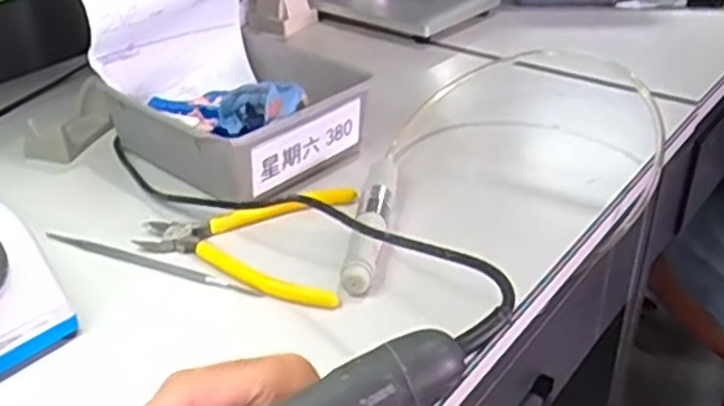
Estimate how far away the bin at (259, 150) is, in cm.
62.6
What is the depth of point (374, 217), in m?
0.517
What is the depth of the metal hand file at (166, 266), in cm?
50.1
